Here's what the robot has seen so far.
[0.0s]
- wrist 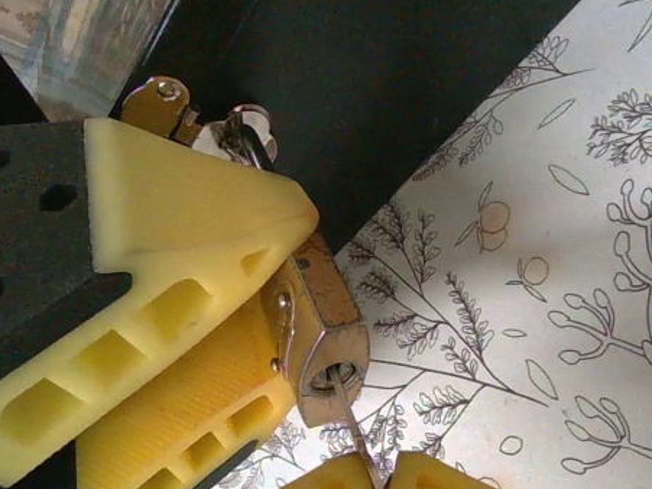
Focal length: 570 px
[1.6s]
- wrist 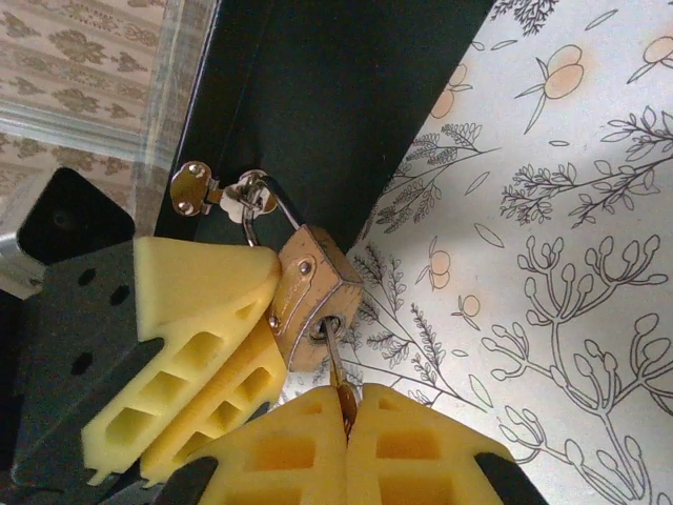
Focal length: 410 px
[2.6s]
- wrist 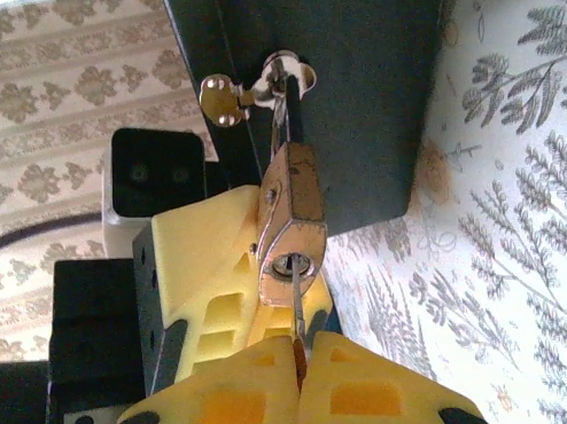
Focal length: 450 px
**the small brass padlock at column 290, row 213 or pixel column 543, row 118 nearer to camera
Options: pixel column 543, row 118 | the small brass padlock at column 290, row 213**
the small brass padlock at column 290, row 213

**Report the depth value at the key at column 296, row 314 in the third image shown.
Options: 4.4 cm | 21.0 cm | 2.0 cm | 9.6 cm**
9.6 cm

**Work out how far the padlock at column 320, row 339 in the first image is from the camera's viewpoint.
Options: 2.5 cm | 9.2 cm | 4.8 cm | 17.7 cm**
9.2 cm

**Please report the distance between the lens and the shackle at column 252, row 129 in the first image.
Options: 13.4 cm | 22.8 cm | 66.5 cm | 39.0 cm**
13.4 cm

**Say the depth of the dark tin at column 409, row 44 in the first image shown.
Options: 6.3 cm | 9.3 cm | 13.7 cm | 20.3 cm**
13.7 cm

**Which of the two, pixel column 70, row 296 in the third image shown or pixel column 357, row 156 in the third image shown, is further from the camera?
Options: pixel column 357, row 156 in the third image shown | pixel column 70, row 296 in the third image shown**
pixel column 357, row 156 in the third image shown

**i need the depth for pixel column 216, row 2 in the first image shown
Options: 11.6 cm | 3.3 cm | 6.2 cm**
11.6 cm

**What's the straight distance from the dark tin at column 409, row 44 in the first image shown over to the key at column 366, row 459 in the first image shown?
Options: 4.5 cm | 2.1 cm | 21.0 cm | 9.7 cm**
9.7 cm

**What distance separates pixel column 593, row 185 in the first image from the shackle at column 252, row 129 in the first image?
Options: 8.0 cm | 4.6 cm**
8.0 cm

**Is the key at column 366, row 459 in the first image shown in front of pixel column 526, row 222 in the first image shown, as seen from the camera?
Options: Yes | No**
Yes

